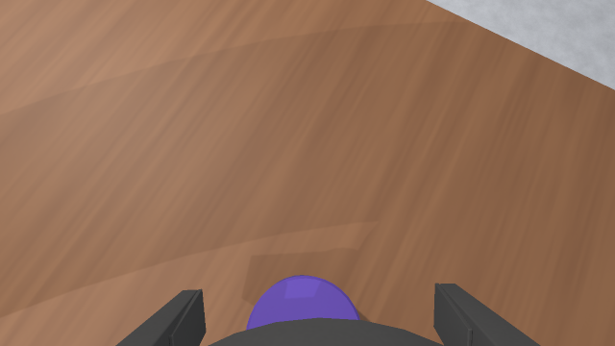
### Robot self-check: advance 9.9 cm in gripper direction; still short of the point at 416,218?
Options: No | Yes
No

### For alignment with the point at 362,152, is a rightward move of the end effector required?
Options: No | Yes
Yes

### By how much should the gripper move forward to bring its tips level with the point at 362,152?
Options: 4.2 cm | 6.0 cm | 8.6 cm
6.0 cm

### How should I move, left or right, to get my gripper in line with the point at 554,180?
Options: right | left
right

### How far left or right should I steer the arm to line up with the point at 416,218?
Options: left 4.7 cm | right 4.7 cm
right 4.7 cm

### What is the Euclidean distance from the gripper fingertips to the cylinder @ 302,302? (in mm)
6 mm

